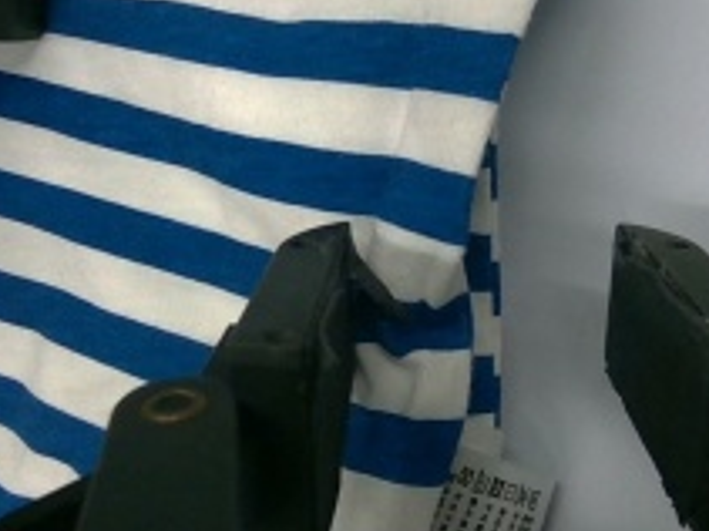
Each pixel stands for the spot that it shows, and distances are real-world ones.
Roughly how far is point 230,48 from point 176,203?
0.027 m

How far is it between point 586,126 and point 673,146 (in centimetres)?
1.5

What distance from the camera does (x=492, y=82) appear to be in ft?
0.257

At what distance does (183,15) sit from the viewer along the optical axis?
0.109m

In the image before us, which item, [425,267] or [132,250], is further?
[132,250]

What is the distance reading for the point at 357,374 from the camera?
0.088m

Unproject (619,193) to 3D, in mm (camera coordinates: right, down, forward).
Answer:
(46, -12, 121)

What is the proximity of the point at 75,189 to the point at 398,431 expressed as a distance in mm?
78

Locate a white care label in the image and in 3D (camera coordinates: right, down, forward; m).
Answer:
[485,525], at (0.019, 0.037, 0.103)

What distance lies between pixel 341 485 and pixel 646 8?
0.096m

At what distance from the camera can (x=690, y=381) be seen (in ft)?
0.230

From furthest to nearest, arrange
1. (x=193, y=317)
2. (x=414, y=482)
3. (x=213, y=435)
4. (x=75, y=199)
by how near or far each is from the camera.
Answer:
(x=75, y=199)
(x=193, y=317)
(x=414, y=482)
(x=213, y=435)

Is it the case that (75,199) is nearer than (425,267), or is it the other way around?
(425,267)

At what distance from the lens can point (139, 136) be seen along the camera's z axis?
12.6 cm

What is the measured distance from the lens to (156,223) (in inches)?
4.85

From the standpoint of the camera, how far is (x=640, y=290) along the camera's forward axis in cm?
8.4

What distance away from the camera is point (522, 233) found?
12.6 centimetres

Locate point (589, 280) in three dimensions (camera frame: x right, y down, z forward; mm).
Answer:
(40, 3, 122)
